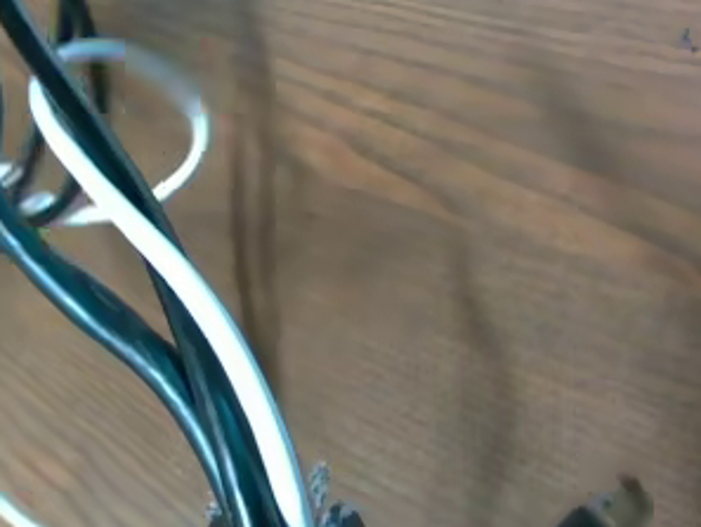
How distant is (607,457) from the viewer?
0.218 metres

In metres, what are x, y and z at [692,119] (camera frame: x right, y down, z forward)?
(0.111, -0.047, 0.265)

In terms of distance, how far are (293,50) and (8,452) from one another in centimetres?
21.2

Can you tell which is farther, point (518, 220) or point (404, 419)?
point (518, 220)

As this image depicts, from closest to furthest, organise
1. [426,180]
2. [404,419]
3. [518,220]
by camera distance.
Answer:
[404,419]
[518,220]
[426,180]

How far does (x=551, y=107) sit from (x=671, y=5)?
57 mm

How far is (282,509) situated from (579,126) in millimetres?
226

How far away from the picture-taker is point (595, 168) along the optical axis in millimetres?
267

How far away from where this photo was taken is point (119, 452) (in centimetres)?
27.0

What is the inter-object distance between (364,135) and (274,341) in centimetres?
9.2

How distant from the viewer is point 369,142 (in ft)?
1.005

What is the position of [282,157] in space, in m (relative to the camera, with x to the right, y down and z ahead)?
(-0.029, -0.044, 0.319)

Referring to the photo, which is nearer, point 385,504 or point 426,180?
point 385,504

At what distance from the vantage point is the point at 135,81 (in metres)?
0.378

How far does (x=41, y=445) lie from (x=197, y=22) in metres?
0.221

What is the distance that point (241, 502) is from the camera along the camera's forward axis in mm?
83

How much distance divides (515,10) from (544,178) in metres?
0.084

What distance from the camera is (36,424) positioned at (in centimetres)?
29.0

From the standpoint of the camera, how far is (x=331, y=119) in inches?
12.58

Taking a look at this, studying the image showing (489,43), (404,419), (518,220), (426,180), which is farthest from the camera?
(489,43)

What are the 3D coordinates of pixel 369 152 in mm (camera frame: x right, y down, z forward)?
(7, -43, 303)

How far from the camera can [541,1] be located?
0.314 metres

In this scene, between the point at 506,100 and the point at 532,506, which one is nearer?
the point at 532,506
